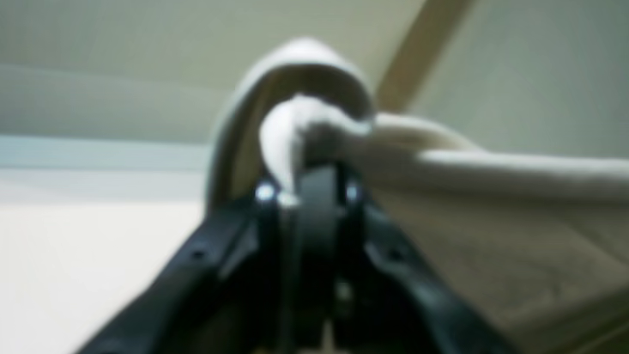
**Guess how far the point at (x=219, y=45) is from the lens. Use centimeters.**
61.6 centimeters or so.

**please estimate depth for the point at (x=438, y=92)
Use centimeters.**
Maybe 88.6 centimeters.

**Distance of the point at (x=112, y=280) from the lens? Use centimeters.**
47.2 centimeters or so.

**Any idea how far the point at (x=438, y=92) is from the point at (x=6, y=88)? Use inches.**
They're about 27.0 inches apart.

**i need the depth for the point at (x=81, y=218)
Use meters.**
I'd say 0.520 meters.

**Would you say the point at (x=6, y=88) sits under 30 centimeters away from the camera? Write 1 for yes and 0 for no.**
0

